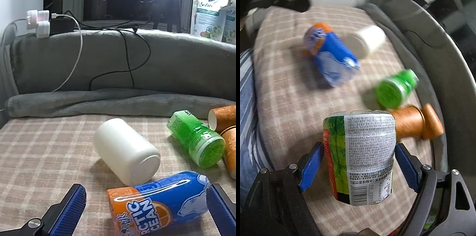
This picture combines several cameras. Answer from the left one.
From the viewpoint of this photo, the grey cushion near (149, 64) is 16.9 inches away.
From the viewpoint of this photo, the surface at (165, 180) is 8.1 inches away.
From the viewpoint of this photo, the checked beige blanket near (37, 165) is 12.1 inches away.
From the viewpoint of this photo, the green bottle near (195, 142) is 11.2 inches away.
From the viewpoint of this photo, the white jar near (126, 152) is 9.7 inches away.
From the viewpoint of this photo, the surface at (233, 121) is 13.9 inches away.
